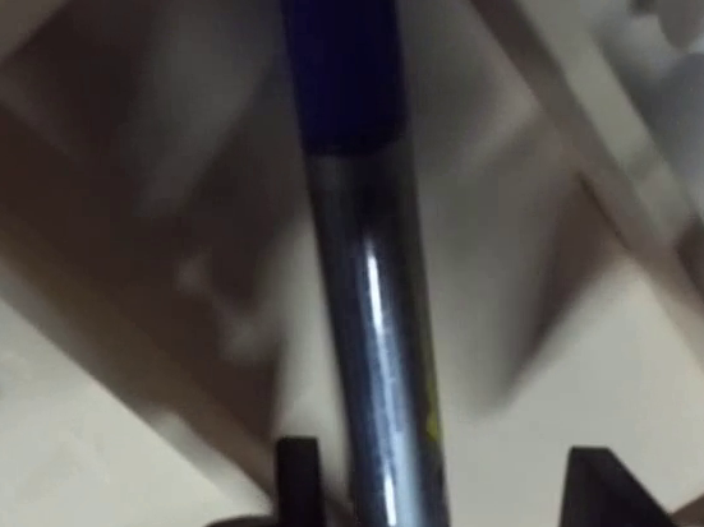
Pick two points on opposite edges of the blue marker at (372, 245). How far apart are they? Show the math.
True span ~ 1.8 cm
Opposite edges: (317, 251), (421, 240)
Span in the image = sqrt((421 - 317)**2 + (251 - 240)**2) = 105 px
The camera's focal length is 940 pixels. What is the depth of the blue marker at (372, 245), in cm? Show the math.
Distance = focal length * true span / span in the image = 940 * 1.8 / 105 = 16.1 cm
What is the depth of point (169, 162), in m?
0.159
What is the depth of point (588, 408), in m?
0.200
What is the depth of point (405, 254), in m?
0.160
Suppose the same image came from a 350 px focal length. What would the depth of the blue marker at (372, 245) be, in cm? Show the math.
Distance = focal length * true span / span in the image = 350 * 1.8 / 105 = 6.0 cm
